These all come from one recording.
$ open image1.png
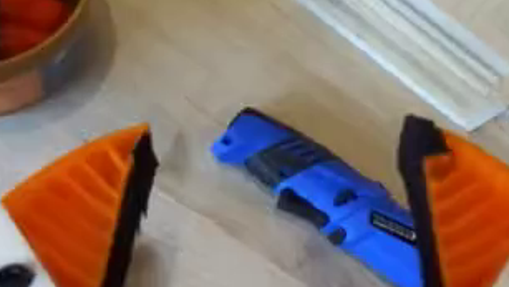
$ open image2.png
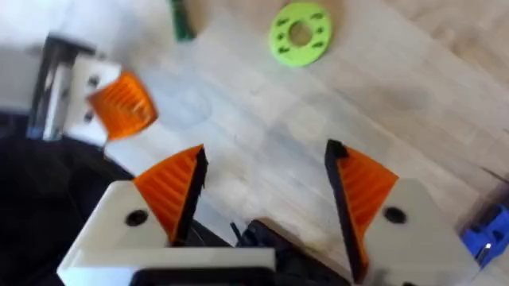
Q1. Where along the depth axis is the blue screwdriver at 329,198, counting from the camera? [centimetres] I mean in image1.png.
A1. About 40.8 cm

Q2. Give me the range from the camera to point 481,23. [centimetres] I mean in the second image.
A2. About 42.7 cm

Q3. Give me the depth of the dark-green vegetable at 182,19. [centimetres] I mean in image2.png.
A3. About 46.5 cm

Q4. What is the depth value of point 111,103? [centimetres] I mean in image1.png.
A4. About 44.4 cm

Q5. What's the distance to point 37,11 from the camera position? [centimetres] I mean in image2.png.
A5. About 52.8 cm

